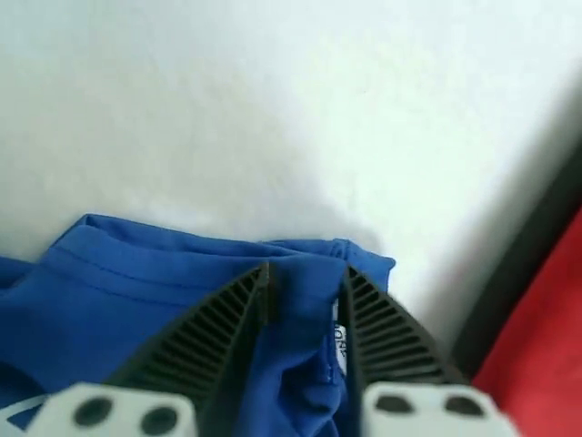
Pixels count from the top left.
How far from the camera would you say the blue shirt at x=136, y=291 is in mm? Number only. 135
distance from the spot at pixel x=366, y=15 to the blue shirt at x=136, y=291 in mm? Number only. 116
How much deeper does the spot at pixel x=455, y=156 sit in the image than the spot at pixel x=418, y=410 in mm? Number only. 68
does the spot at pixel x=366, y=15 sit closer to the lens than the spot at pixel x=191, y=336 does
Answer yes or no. No
